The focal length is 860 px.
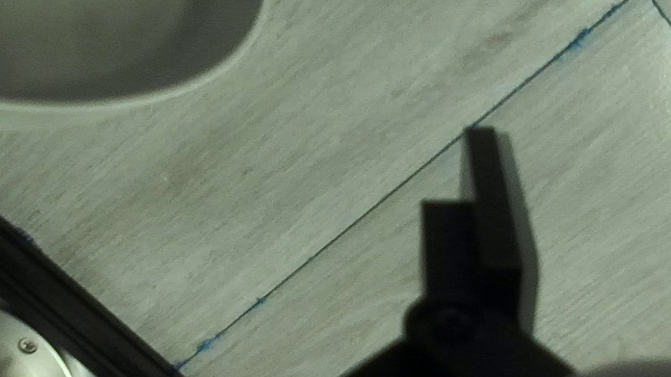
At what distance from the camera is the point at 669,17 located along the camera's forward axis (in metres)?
0.380

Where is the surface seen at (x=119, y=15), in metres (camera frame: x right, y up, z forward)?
(-0.066, 0.053, 0.267)

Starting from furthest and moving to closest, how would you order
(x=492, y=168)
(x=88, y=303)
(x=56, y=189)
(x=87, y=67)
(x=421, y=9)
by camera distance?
(x=88, y=303) → (x=56, y=189) → (x=421, y=9) → (x=87, y=67) → (x=492, y=168)

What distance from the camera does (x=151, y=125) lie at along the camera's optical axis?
404 millimetres

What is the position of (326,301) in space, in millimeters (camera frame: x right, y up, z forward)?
(-4, -57, 435)

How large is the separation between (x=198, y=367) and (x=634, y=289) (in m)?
0.227

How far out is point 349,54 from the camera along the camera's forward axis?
390 millimetres

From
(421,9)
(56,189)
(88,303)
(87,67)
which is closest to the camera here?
(87,67)

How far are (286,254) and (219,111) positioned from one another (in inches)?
3.08

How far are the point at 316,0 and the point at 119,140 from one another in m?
0.113

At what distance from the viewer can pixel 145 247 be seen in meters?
0.426

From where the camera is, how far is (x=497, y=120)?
399mm

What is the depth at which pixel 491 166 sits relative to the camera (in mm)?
127

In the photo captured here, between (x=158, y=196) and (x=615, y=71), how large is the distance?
22.3 centimetres

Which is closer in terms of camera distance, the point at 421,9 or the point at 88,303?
the point at 421,9

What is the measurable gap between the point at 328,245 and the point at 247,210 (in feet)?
0.141

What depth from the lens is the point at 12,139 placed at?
1.337 feet

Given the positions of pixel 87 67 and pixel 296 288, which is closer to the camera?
pixel 87 67

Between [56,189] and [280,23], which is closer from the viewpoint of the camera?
[280,23]

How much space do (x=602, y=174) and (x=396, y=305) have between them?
121 millimetres

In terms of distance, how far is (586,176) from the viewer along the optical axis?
1.340 ft

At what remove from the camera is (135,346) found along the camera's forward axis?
0.444 meters

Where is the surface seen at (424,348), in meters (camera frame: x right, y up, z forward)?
(0.011, -0.019, 0.101)
